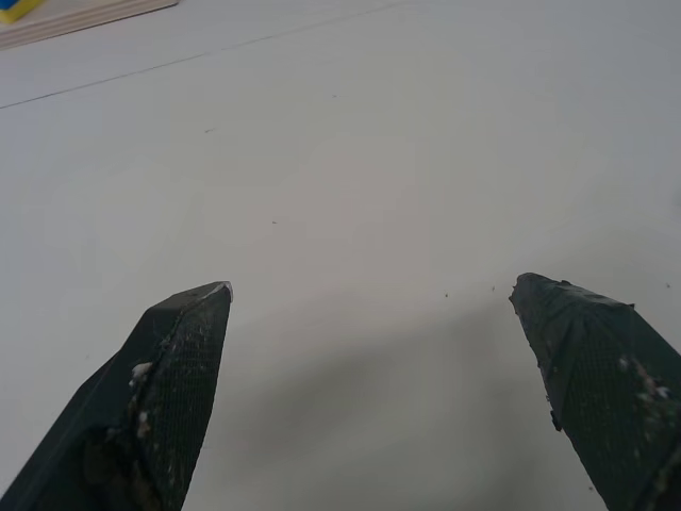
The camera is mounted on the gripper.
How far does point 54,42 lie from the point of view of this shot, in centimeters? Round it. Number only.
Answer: 31
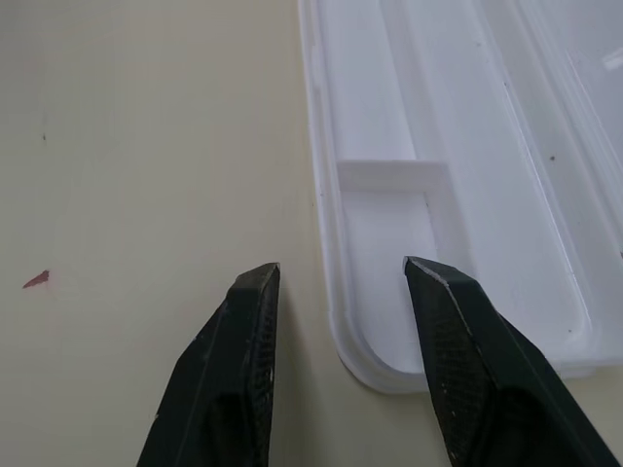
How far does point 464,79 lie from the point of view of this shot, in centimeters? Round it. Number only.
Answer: 14
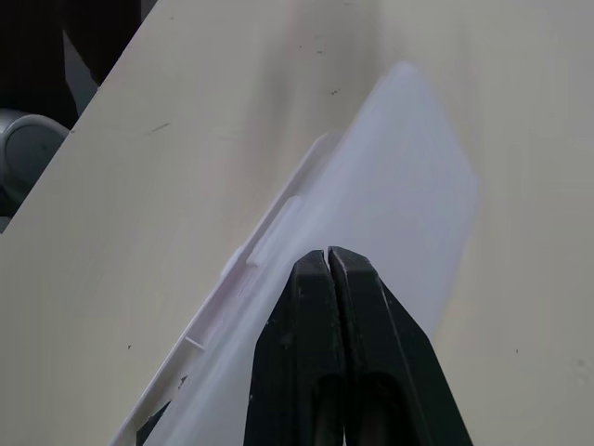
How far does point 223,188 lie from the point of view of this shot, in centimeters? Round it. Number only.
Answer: 20
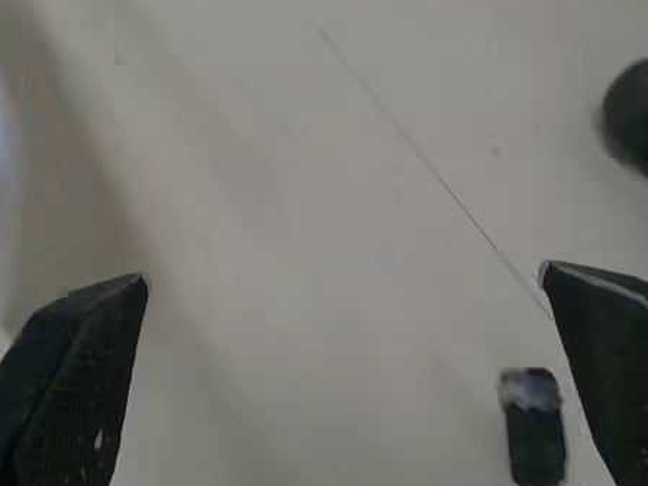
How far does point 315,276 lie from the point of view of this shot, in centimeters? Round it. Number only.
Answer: 22
